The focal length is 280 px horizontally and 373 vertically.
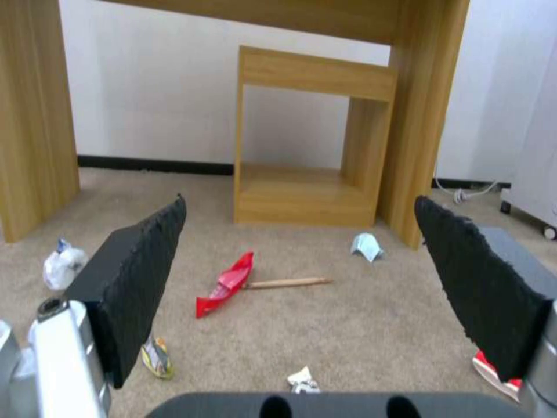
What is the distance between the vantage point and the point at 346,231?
111.6 cm

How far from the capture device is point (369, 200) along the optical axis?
46.47 inches

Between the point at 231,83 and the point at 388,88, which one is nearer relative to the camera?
the point at 388,88

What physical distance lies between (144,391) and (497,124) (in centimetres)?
210.7

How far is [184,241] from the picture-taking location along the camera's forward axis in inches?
36.69

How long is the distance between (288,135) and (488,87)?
122.3cm

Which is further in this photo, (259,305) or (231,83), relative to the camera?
(231,83)

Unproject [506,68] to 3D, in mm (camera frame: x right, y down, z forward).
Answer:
(1335, -625, 1621)

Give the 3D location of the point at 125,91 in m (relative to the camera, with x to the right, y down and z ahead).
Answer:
(-0.749, -0.431, 1.344)

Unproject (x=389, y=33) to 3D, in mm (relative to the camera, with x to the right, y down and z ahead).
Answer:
(474, -571, 1197)

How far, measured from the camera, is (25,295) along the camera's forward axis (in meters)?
0.66

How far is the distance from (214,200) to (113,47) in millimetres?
735

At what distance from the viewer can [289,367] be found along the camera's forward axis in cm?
58.2

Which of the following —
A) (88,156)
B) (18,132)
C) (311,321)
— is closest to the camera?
(311,321)

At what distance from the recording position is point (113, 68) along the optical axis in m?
1.31

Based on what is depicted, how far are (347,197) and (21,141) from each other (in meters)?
1.13

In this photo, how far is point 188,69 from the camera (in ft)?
4.48

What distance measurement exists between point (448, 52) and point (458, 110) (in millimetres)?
921

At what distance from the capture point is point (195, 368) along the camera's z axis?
55.7 centimetres

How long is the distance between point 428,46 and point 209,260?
0.94 m

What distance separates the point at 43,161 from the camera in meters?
0.94

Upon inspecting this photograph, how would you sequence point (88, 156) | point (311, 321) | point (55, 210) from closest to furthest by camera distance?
point (311, 321) < point (55, 210) < point (88, 156)
